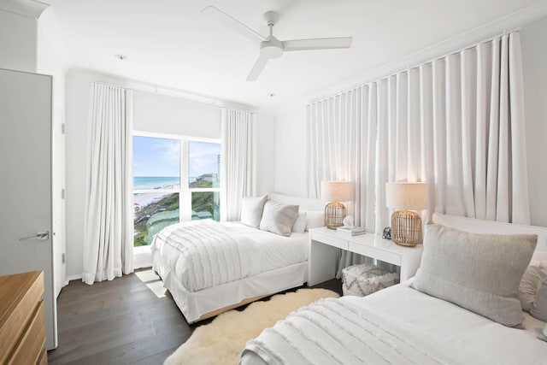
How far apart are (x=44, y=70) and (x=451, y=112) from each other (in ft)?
12.3

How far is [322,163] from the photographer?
3750mm

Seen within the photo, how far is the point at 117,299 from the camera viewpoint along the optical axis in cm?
268

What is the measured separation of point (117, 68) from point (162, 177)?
1636mm

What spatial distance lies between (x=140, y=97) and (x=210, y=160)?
56.5 inches

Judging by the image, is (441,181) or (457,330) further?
(441,181)

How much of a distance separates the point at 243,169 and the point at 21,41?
3058 millimetres

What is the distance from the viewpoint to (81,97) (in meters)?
3.16

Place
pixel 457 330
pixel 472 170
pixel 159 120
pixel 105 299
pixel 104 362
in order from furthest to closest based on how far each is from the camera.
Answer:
1. pixel 159 120
2. pixel 105 299
3. pixel 472 170
4. pixel 104 362
5. pixel 457 330

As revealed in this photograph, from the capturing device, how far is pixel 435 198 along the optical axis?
2445mm

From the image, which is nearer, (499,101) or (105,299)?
(499,101)

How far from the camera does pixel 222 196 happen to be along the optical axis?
14.1ft

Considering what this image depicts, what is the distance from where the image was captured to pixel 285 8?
6.28 feet

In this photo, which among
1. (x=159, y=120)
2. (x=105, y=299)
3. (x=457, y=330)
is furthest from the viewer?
(x=159, y=120)

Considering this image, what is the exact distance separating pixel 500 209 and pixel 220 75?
3.26 m

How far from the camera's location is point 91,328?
7.09 ft

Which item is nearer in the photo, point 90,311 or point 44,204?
point 44,204

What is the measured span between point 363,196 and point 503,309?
1901 mm

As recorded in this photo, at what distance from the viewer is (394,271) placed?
2768 millimetres

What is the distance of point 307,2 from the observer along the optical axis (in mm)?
1852

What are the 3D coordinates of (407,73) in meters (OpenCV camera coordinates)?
(1.47, -1.19, 2.68)

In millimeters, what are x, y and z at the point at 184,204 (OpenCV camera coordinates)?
(-1507, 375, 4109)

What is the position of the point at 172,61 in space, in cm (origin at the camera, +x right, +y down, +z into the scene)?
(-116, -139, 280)
